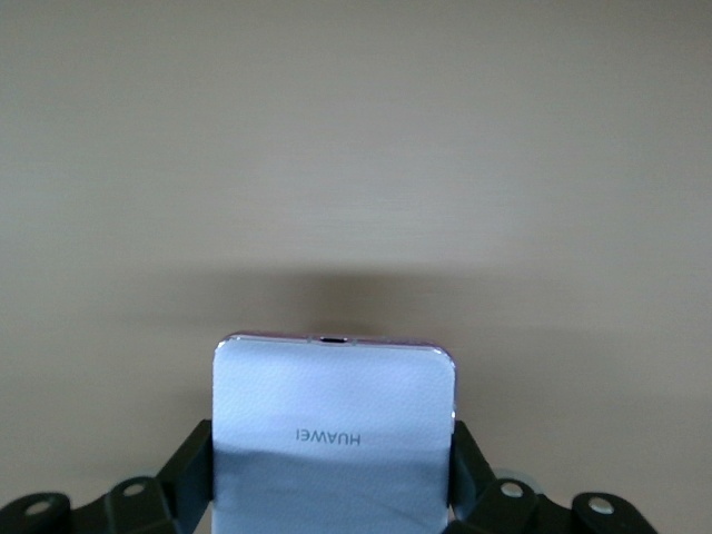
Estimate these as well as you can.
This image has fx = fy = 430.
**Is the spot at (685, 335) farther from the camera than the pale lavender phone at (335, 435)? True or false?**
true

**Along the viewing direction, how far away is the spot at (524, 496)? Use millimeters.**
104 mm

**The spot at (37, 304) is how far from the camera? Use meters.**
0.226 m

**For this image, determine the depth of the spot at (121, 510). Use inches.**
3.9 in

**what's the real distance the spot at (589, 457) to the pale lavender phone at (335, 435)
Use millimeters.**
165 mm

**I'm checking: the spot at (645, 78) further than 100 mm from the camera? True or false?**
true

